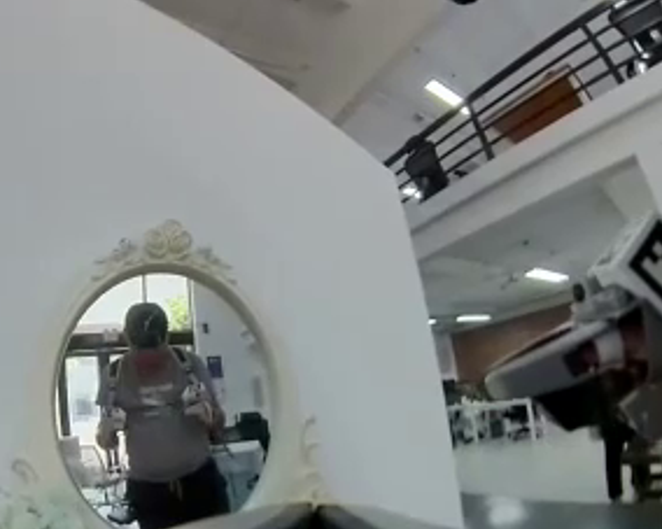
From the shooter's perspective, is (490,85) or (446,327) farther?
(446,327)

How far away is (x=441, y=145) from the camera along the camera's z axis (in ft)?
13.728

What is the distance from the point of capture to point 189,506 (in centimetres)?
56.8

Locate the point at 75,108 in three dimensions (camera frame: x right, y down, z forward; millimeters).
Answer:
(-626, -421, 749)

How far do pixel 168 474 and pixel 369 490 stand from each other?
1.745 ft

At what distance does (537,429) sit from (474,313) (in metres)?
2.136

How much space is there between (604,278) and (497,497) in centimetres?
363.5

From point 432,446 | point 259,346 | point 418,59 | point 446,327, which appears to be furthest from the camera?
point 446,327

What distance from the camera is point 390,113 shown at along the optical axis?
5988mm

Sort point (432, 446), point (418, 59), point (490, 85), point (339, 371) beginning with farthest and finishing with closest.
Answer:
point (418, 59)
point (490, 85)
point (432, 446)
point (339, 371)

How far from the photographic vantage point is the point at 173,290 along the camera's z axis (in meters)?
0.737

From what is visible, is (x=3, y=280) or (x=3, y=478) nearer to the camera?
(x=3, y=478)

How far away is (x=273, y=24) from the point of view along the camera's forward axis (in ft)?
16.121

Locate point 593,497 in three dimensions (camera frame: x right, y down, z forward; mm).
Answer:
(2341, 1891, 2247)

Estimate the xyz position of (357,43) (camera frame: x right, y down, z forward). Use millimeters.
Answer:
(412, -3209, 4837)

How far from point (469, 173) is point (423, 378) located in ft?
9.145

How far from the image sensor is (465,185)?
341.9 cm

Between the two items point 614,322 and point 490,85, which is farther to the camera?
point 490,85

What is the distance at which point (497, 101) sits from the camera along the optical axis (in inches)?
134.24

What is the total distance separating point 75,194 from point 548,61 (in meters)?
4.350

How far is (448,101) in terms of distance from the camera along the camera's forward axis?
580.9 cm

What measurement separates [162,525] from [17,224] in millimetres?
688

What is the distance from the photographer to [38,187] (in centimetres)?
62.8
